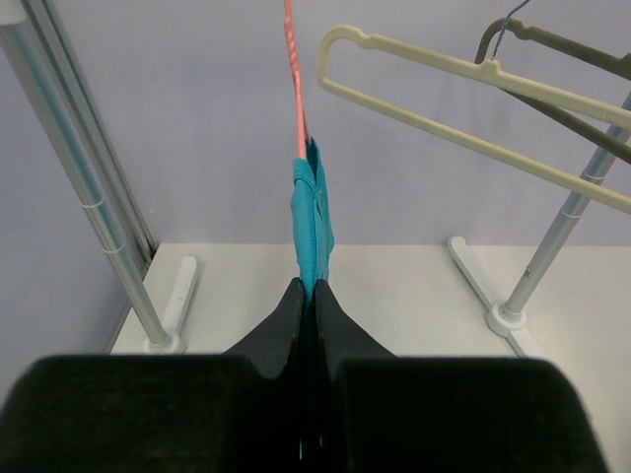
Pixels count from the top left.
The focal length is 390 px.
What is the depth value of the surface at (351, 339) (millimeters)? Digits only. 88
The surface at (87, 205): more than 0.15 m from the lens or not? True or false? True.
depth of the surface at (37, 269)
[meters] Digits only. 0.521
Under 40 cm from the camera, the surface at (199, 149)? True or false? False.
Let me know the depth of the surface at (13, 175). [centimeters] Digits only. 47.6
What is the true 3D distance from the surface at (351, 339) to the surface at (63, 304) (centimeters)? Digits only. 62.7
